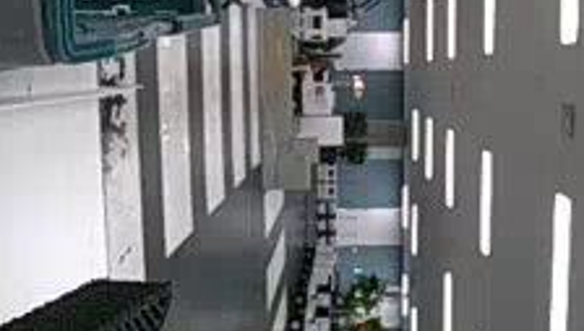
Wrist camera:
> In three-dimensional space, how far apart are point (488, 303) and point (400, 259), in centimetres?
462.5
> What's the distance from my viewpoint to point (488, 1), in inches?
245.0
